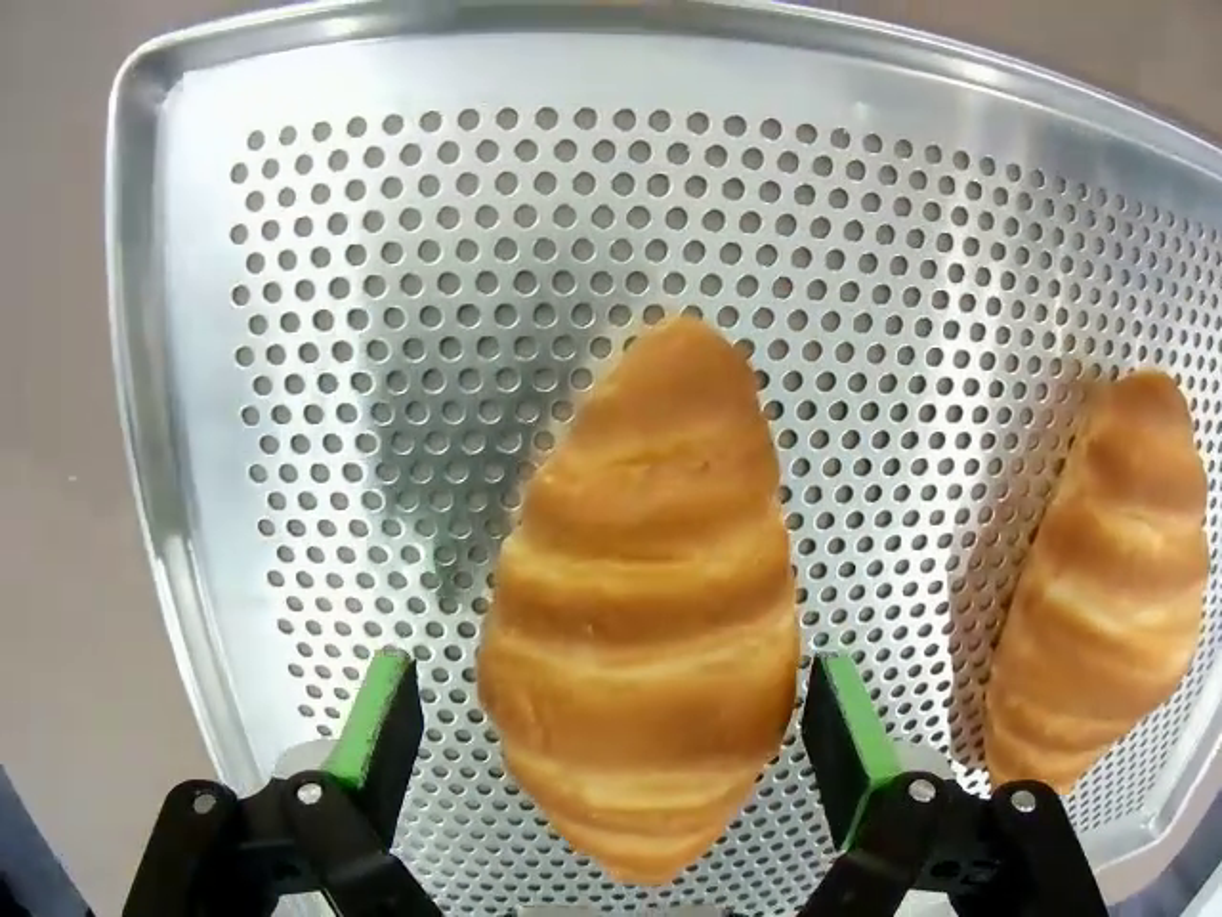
### Write the position of the bread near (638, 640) relative to the camera as x, y, z, in m, using the axes x forward, y left, z up.
(0.122, -0.005, -0.030)

